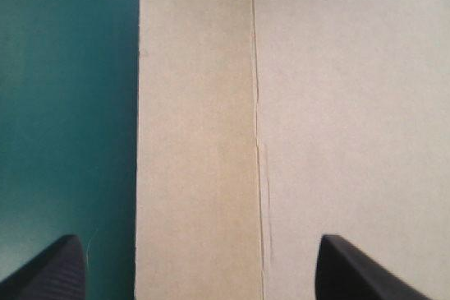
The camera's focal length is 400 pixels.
<question>For alignment with the box located at (351, 128), what lateral step should the arm take?</question>
<answer>12.0 cm right</answer>
<question>From the jaws, how far left or right is the teal-green cover located at (32, 105)?</question>
<answer>12.8 cm left</answer>
<question>Advance the TCP 10 cm along its approach direction: would it remain short of the box located at (351, 128)?</question>
<answer>yes</answer>
